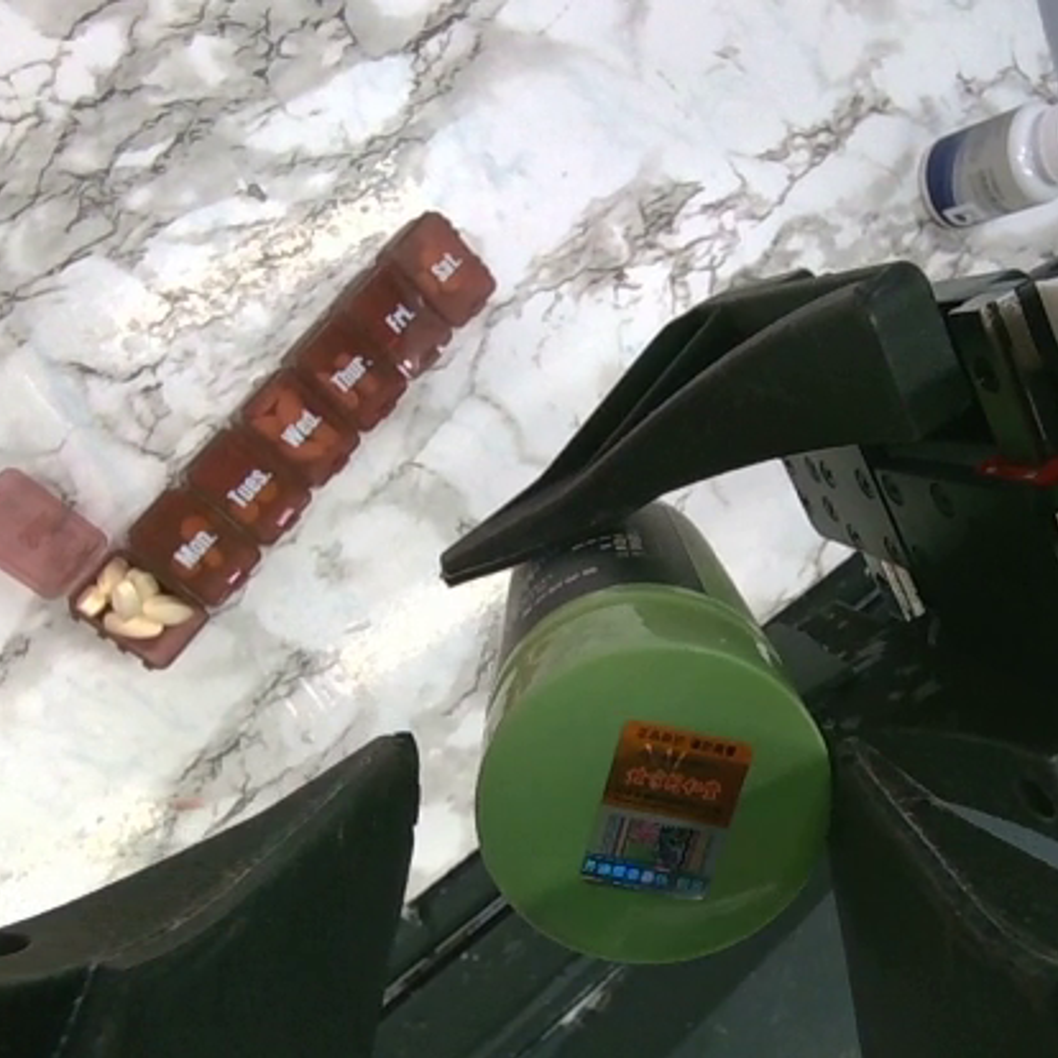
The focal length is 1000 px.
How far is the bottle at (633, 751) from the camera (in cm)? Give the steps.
Real size ≈ 4.7 cm
Opposite edges: (482, 839), (779, 668)
Apparent size = sqrt((779 - 482)^2 + (839 - 668)^2) = 343 px
Depth = focal length * real size / apparent size = 1000 * 4.7 / 343 = 13.7 cm
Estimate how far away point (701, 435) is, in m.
0.17
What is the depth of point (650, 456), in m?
0.17
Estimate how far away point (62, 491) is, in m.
0.35
